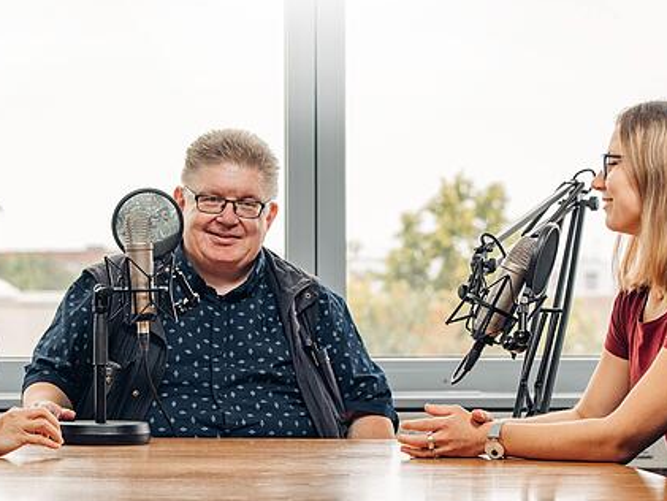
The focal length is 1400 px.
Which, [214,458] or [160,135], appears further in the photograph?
[160,135]

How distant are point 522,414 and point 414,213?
2.27ft

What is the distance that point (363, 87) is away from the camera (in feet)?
12.9

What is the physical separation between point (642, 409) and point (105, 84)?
2126 mm

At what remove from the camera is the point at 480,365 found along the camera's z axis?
3.94 meters

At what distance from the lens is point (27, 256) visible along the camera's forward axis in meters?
3.86

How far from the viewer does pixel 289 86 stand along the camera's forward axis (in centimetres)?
389

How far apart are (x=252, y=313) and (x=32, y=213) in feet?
3.47

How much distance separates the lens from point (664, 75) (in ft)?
13.0

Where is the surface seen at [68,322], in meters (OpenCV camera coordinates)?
(-0.56, 0.15, 2.95)

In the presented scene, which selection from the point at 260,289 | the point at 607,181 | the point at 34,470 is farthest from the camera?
the point at 260,289

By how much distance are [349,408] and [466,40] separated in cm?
130

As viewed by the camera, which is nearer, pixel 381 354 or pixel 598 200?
pixel 598 200

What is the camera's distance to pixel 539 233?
2.93 metres

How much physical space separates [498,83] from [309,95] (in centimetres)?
52

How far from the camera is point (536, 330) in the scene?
10.9 feet

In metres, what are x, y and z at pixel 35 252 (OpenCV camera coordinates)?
(-0.83, 0.01, 3.86)

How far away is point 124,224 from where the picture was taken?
243cm

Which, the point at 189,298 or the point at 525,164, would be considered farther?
the point at 525,164

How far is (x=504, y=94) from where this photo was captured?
394cm

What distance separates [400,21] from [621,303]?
153cm

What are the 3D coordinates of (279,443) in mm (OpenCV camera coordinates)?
(-97, 349, 2537)

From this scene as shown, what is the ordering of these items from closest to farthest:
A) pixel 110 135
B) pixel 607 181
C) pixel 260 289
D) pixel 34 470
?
pixel 34 470, pixel 607 181, pixel 260 289, pixel 110 135
